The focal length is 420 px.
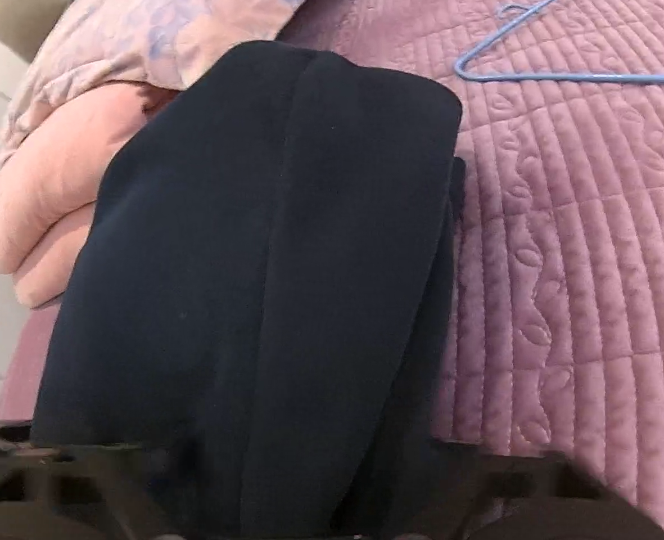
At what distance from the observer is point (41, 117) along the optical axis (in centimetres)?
43.9

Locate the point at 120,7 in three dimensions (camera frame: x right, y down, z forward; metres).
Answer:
(-0.211, -0.287, 0.337)

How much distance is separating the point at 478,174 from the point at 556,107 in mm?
59

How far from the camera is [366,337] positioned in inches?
4.14

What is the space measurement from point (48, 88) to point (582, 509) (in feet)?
1.964

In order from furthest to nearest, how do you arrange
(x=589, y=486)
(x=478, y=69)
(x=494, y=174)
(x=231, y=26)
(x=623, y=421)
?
(x=231, y=26)
(x=478, y=69)
(x=494, y=174)
(x=623, y=421)
(x=589, y=486)

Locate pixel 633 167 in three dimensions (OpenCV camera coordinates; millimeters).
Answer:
(122, -45, 134)

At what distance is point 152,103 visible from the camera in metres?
0.335

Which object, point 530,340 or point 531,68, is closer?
point 530,340

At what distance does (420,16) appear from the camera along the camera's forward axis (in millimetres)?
312

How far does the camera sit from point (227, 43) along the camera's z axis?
30.7cm

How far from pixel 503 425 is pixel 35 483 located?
130 mm

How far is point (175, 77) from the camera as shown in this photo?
310 millimetres

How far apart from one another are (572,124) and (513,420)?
0.138 metres

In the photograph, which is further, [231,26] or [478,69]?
[231,26]

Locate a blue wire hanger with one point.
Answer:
(585, 54)

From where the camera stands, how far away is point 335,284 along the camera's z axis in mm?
106

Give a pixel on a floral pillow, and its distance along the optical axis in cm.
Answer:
(185, 3), 31.3 cm

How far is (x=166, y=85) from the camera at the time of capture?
0.316m
